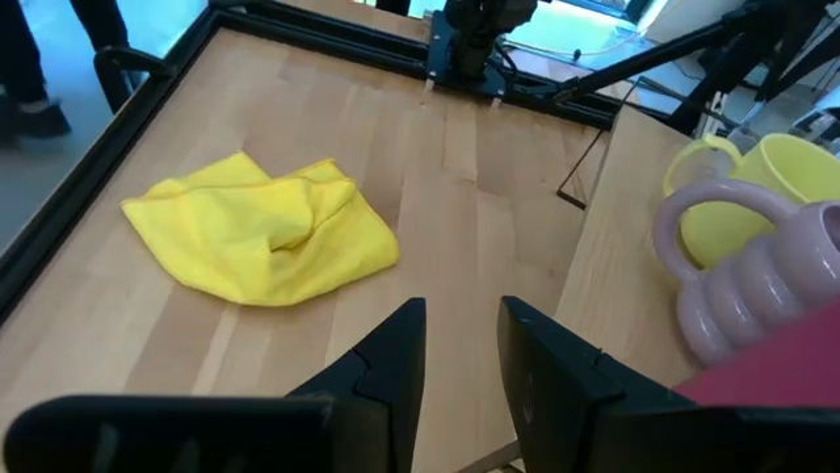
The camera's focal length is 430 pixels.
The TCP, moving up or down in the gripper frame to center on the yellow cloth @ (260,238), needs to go 64 mm down.
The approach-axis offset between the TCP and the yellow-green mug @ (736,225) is 173 mm.
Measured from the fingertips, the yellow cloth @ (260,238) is 287 mm away.
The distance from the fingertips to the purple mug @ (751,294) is 223 mm.
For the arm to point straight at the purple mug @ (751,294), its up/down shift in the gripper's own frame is 57 mm down.
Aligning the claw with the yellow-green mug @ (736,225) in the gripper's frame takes 199 mm to the right and 32 mm down.
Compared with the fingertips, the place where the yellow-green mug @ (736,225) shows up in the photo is higher.
